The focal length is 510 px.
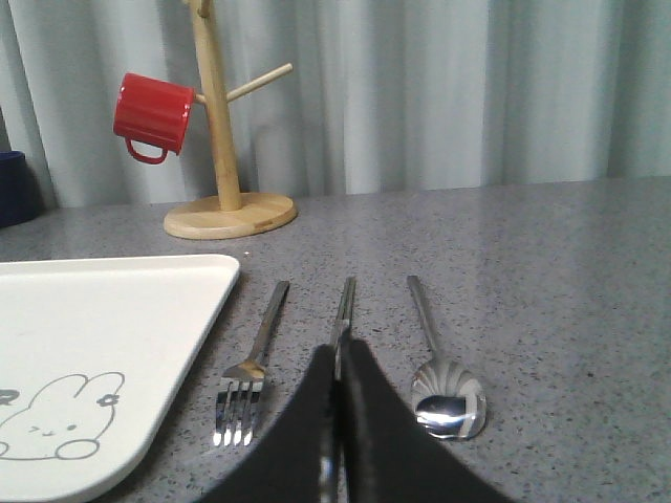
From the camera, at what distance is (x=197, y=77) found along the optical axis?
0.645 meters

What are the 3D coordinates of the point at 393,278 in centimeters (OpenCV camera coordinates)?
(5.0, 3.2, 41.8)

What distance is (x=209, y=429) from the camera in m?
0.262

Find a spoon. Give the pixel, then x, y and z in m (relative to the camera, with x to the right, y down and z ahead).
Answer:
(446, 402), at (0.057, 0.081, 0.258)

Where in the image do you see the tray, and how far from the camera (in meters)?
(106, 315), 0.382 meters

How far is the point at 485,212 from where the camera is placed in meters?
0.566

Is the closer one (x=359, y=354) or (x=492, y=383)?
(x=359, y=354)

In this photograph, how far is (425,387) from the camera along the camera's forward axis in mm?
268

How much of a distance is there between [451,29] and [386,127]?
0.435 feet

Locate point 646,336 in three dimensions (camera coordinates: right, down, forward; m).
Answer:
(0.192, 0.060, 0.318)

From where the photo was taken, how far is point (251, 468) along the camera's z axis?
69 millimetres

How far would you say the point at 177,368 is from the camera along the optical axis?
0.948 ft

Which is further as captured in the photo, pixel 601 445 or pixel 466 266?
pixel 466 266

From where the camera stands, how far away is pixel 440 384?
268mm

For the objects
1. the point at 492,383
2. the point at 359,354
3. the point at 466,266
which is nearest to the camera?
the point at 359,354

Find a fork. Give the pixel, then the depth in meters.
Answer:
(253, 367), 0.285 meters

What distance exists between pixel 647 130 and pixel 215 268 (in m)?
0.553

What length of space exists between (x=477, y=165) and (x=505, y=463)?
48.7cm

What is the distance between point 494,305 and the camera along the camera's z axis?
365 millimetres

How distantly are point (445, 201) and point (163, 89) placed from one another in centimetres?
33.3
